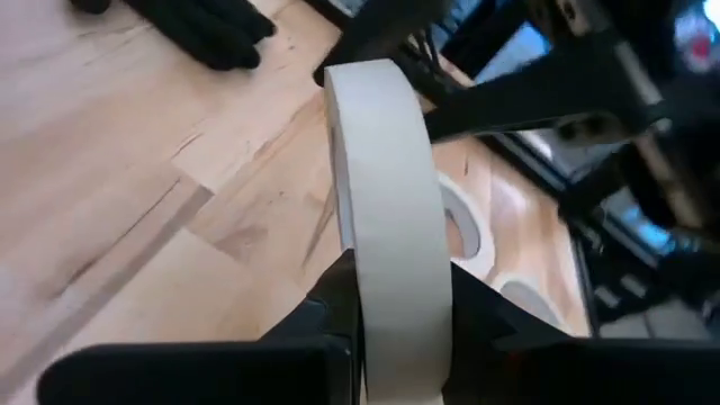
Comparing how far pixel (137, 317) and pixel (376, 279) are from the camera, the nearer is pixel (376, 279).
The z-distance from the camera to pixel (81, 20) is 24 cm.
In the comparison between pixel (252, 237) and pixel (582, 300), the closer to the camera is pixel (252, 237).
